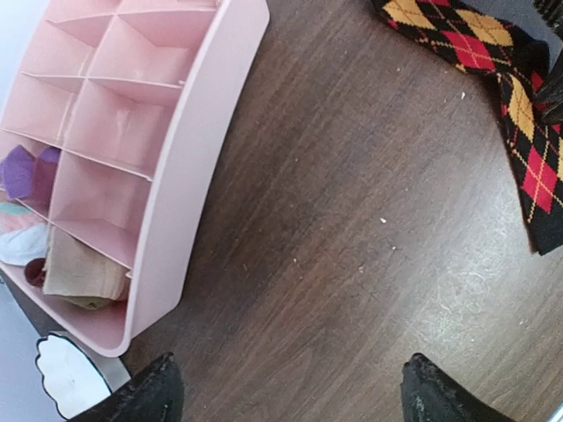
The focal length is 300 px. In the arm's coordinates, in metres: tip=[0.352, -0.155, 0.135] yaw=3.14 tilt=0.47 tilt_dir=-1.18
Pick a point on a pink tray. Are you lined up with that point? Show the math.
Pink tray: pixel (127, 83)
Going straight down, the gripper lands at: (324, 292)
Gap right in the picture ≈ -0.131 m
Gap up in the picture ≈ 0.152 m
Picture right, in the arm's axes = (cos(yaw), sin(yaw)) = (cos(3.14), sin(3.14)) = (-1.000, 0.002)
Picture up, in the arm's axes = (-sin(yaw), cos(yaw)) = (-0.002, -1.000)
Move = gap right * picture right + gap up * picture up = -0.131 * (-1.000, 0.002) + 0.152 * (-0.002, -1.000) = (0.131, -0.152) m
Target = tip + move = (0.352, -0.155) + (0.131, -0.152) = (0.483, -0.307) m
Length of the move = sqrt(0.131^2 + (-0.152)^2) = 0.201 m
Lined up (within 0.02 m)? 0.201 >= 0.02, so no
